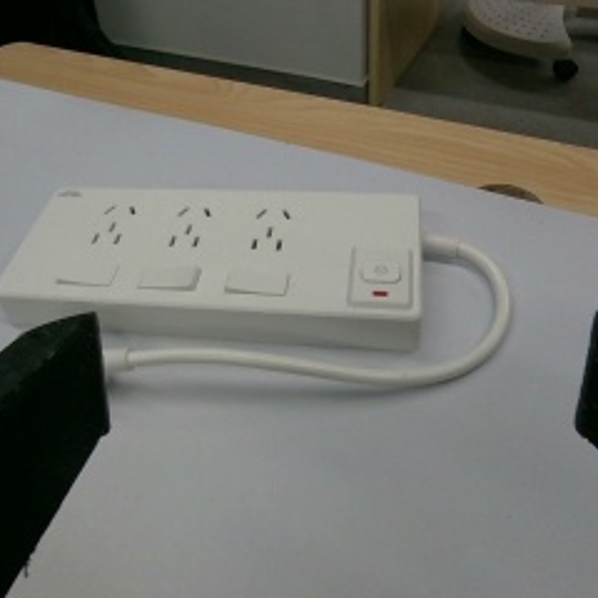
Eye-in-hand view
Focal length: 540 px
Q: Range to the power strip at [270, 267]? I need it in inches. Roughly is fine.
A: 10 inches
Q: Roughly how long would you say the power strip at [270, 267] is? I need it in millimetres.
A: 209 millimetres
